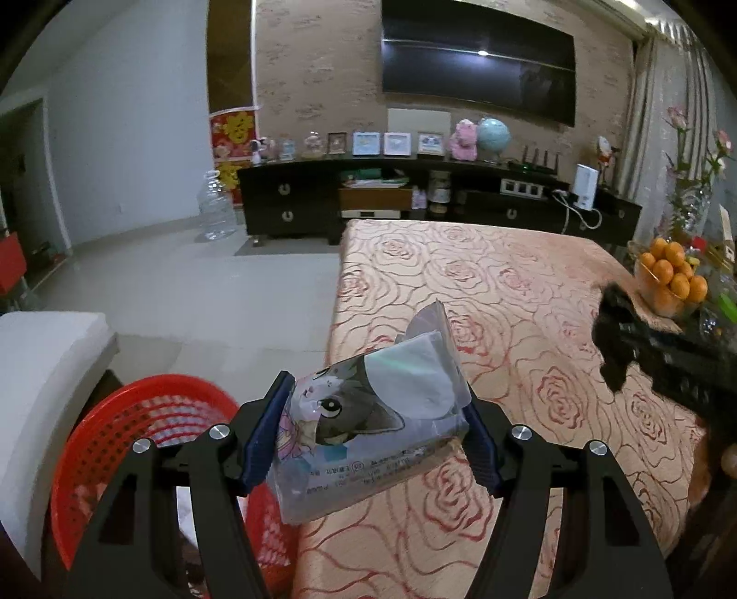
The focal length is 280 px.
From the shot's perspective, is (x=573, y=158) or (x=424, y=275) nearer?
(x=424, y=275)

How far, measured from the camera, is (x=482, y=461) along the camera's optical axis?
7.3 centimetres

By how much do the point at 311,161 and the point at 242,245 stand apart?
0.63 m

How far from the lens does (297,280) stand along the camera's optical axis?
1176 mm

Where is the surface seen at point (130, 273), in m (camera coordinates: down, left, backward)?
(-0.206, 1.492, -1.313)

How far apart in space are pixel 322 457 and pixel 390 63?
1.68m

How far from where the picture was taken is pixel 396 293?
38.6cm

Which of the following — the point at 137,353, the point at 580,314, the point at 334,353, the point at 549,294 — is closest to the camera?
the point at 334,353

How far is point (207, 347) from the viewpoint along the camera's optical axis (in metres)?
0.86

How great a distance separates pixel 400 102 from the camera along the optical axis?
52.71 inches

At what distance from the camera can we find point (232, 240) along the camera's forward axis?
154.7cm

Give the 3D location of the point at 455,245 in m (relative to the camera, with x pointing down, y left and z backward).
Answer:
(-0.117, -0.165, -0.519)

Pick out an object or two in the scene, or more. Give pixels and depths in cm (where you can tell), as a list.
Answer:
- cat-print tissue pack [368,419]: 8.6 cm
- red basket [133,424]

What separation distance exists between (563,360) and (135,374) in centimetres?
116.3

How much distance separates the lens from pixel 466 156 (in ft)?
3.89

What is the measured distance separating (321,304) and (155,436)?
34.24 inches

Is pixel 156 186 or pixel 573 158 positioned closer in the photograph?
pixel 573 158

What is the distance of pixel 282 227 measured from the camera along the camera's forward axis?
1.37 m
